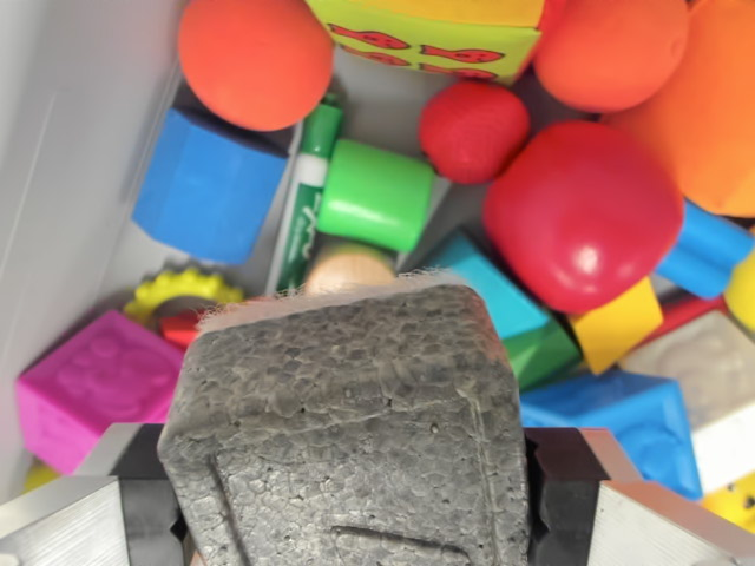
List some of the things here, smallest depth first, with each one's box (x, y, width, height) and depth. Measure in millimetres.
1. yellow block: [307, 0, 233, 84], 204 mm
2. orange ball: [178, 0, 155, 131], 224 mm
3. orange ball: [534, 0, 155, 113], 229 mm
4. red plastic apple: [484, 121, 199, 193], 231 mm
5. blue block: [133, 108, 155, 156], 235 mm
6. blue block: [521, 370, 181, 130], 253 mm
7. green cylinder block: [317, 140, 118, 112], 255 mm
8. blue block: [426, 232, 124, 108], 258 mm
9. magenta block: [17, 311, 166, 163], 259 mm
10. yellow block: [24, 461, 35, 32], 277 mm
11. blue block: [657, 202, 98, 98], 277 mm
12. yellow block: [570, 278, 93, 96], 278 mm
13. white block: [621, 311, 134, 182], 282 mm
14. green marker: [267, 98, 76, 196], 284 mm
15. yellow gear ring: [124, 268, 120, 56], 290 mm

